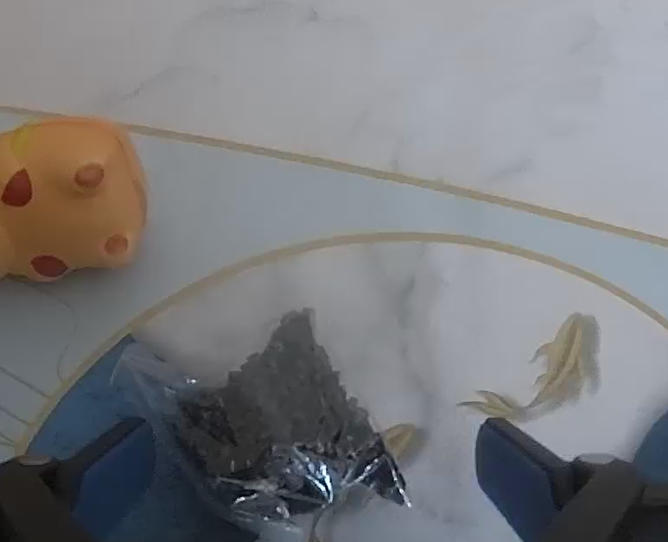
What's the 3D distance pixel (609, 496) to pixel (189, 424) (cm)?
Estimated: 10.8 centimeters.
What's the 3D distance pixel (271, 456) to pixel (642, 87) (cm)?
Estimated: 23.8 centimeters.
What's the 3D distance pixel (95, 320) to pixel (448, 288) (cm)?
Estimated: 11.1 centimeters.
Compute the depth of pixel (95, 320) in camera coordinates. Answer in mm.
Somewhere near 189 millimeters.
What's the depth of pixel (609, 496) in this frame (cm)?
The camera is 7.8 centimeters from pixel (609, 496).
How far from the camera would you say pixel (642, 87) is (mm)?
The camera is 266 millimeters from pixel (642, 87).
